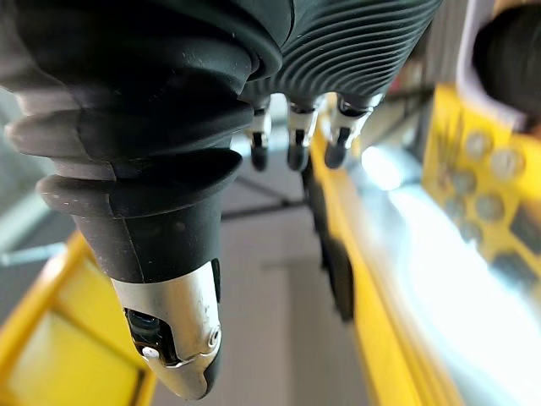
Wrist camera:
depth of the spot at (178, 336) (inches)	3
straight-line distance the spot at (236, 91) to the spot at (126, 297) (inches)	3
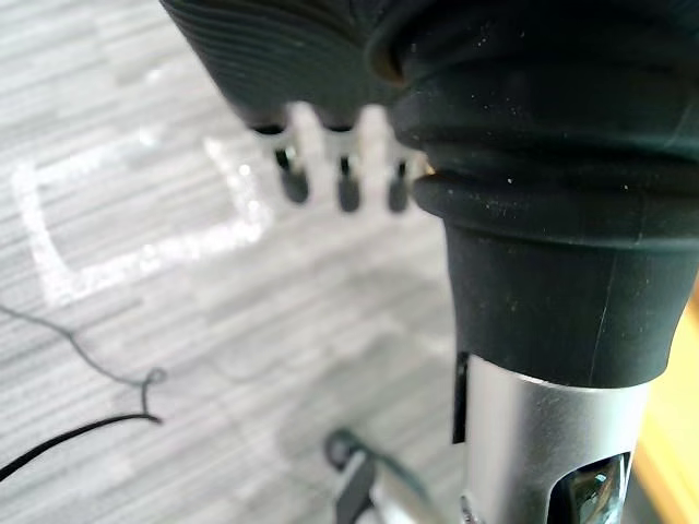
depth of the spot at (257, 324) (inches)	23
straight-line distance the spot at (343, 431) to the spot at (535, 445) (inches)	19
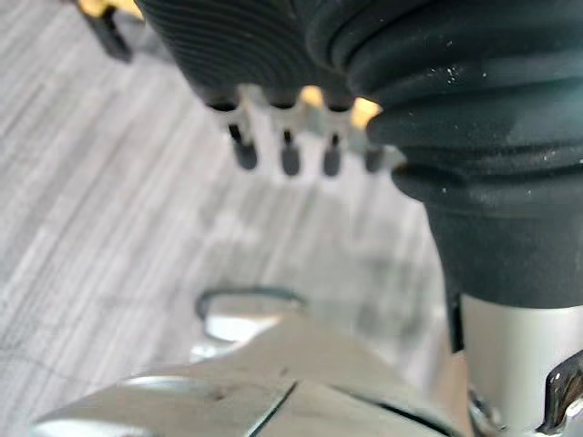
depth of the spot at (42, 113) (inches)	21
straight-line distance the spot at (281, 269) to the spot at (361, 201) (inches)	9
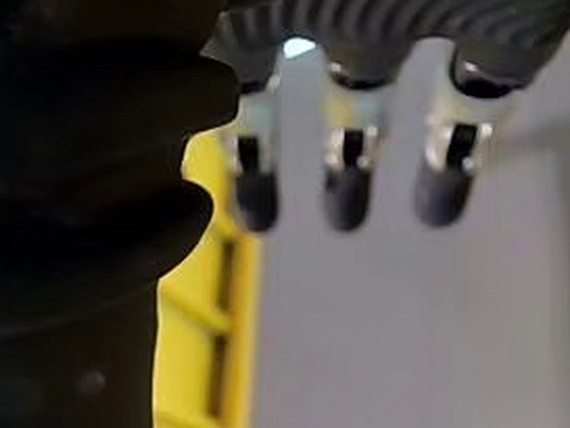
depth of the spot at (387, 13) (inches)	4
straight-line distance the spot at (218, 101) to the spot at (387, 13) (inches)	2
